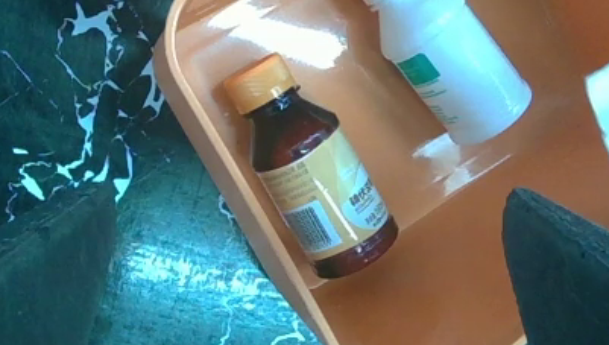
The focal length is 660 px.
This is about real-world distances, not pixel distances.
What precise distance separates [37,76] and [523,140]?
0.812ft

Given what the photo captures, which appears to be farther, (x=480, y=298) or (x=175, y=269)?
(x=175, y=269)

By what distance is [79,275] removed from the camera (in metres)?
0.131

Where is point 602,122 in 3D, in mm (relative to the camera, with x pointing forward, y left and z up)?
(179, -83, 14)

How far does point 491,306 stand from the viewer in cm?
24.7

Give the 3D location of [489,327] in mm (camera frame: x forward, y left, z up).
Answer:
(235, -66, -54)

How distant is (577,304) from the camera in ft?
0.360

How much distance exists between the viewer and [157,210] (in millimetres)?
307

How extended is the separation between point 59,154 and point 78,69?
3.8 centimetres

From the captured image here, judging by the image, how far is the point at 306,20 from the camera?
0.313 meters

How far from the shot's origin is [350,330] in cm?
25.9

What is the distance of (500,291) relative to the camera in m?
0.253

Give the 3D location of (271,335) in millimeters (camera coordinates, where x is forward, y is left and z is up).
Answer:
(330, 16, -79)

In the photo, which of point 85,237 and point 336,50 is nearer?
point 85,237

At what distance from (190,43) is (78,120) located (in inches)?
2.39

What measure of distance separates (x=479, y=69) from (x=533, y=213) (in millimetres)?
175

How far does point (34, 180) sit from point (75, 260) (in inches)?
7.05

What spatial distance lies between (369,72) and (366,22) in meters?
0.025

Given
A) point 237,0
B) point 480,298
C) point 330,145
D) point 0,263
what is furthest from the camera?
point 237,0

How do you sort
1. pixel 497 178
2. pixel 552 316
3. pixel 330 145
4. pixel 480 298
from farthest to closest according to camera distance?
pixel 497 178, pixel 330 145, pixel 480 298, pixel 552 316

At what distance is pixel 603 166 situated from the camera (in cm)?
30.2

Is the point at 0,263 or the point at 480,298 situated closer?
the point at 0,263

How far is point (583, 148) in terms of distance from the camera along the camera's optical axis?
32.5 centimetres
